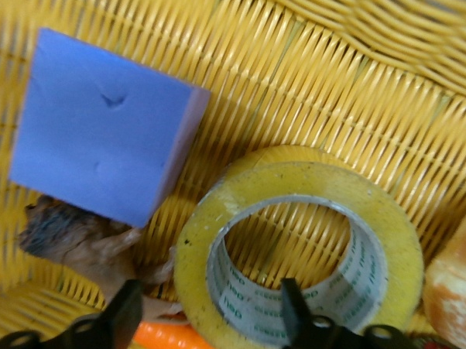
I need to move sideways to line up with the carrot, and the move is 3cm left.
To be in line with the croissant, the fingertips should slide 12cm right.
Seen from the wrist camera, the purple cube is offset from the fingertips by 4cm left.
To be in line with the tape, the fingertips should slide 7cm right.
